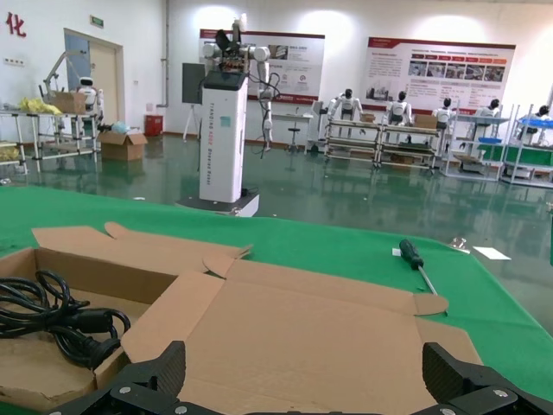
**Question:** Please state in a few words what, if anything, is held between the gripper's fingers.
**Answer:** Nothing; the fingers are apart.

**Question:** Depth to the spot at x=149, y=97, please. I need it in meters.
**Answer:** 6.76

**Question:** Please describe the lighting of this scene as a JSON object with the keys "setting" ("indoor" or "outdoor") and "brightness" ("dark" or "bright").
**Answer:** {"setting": "indoor", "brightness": "bright"}

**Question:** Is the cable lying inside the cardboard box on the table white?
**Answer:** No, the cable inside the cardboard box is black.

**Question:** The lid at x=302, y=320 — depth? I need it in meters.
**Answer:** 0.41

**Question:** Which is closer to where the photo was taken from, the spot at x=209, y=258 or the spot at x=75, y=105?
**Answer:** spot at x=209, y=258

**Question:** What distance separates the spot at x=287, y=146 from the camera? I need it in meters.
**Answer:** 6.69

